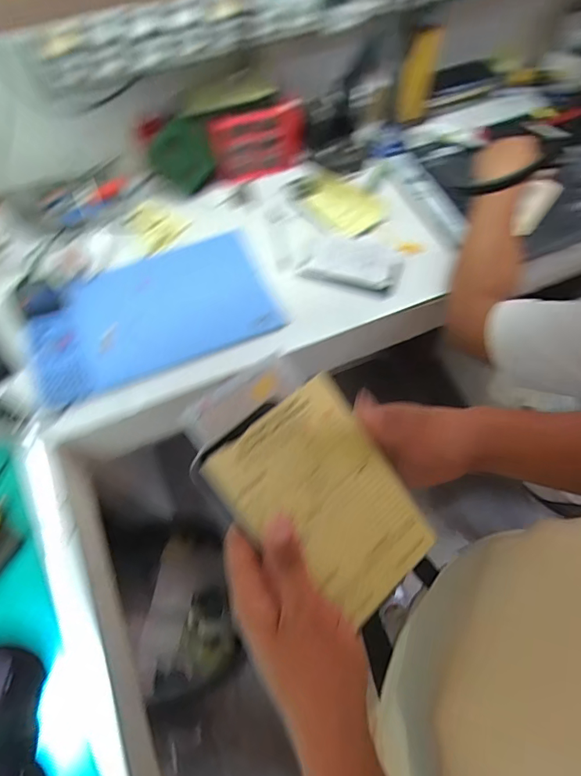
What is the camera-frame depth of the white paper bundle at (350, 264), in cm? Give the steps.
Edge pixels: (310, 252), (401, 271)
True size parallel to the image plane: about 15.6 cm
Apparent size = sqrt((401 - 310)^2 + (271 - 252)^2) = 93 px
Focal length: about 450 px
Distance = focal length * true size / apparent size = 450 * 15.6 / 93 = 75.5 cm
